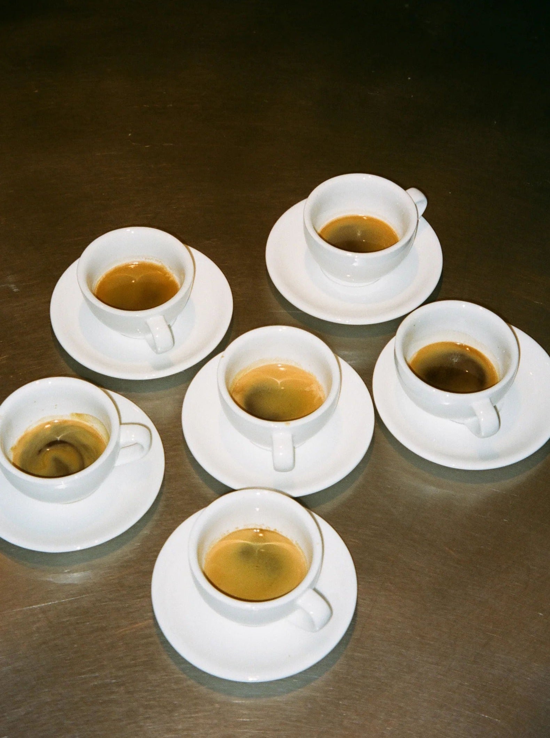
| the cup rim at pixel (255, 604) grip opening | 7.1cm. |
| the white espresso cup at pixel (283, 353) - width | 7.2cm. |
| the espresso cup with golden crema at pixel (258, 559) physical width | 7.4cm. |
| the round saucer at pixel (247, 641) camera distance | 69.2cm. |
